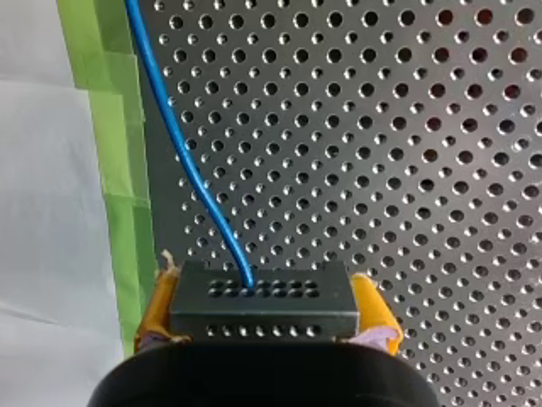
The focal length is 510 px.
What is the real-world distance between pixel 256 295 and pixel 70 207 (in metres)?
0.350

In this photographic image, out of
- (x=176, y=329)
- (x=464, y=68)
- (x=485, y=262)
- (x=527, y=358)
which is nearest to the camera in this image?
(x=176, y=329)

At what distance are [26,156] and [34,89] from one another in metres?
0.062

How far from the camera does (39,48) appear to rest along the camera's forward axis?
1.176ft

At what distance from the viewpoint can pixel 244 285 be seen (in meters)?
0.113

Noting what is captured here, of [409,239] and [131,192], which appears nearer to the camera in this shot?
[409,239]

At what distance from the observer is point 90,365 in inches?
19.73

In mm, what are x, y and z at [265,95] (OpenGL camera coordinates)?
(-4, 69, -332)

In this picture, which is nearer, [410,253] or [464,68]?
[464,68]

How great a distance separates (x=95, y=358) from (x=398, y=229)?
0.326m

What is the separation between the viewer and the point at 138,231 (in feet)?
1.335

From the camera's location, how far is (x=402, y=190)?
0.336m

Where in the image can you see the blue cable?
(183, 160)

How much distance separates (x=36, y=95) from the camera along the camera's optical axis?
1.240ft

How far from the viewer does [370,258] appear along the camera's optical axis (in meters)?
0.364

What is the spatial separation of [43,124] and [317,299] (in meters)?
0.344

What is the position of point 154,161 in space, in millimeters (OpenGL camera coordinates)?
(-86, 31, -374)

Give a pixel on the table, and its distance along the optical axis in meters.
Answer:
(444, 170), 0.327 meters

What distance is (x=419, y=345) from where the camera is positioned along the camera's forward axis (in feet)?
1.275
